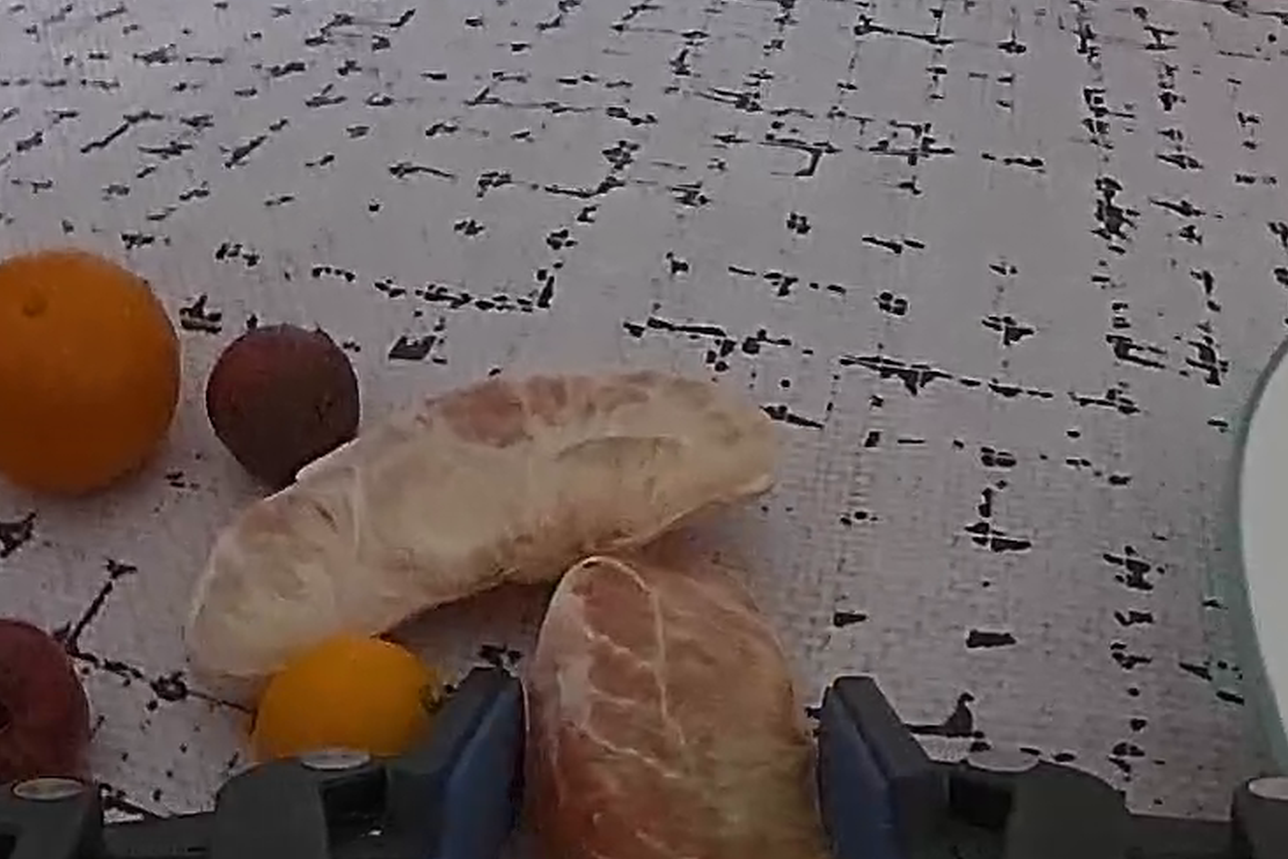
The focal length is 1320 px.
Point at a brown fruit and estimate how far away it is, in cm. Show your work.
Pixel: (282, 391)
Endpoints: (222, 439), (343, 355)
Apparent span = √((343 − 222)² + (439 − 355)²) = 147 px
Actual span ≈ 2.4 cm
Distance = focal length × actual span ÷ apparent span = 1320 × 2.4 ÷ 147 = 21.6 cm
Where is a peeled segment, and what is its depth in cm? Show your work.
Pixel: (537, 470)
Endpoints: (194, 601), (739, 398)
Apparent span = √((739 − 194)² + (601 − 398)²) = 582 px
Actual span ≈ 8.5 cm
Distance = focal length × actual span ÷ apparent span = 1320 × 8.5 ÷ 582 = 19.3 cm
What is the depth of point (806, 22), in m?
0.37
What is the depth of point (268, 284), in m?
0.25
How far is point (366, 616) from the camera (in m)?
0.17
